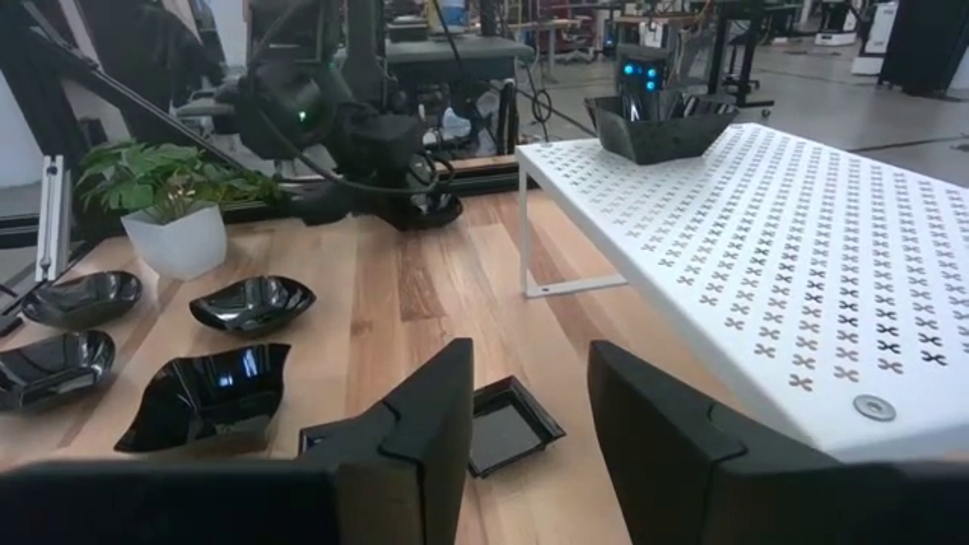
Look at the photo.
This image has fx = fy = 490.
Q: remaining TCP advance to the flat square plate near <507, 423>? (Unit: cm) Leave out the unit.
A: 16.8
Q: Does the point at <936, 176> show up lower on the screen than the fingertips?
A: no
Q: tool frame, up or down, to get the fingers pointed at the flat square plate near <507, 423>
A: down
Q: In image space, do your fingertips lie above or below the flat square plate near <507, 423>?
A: above
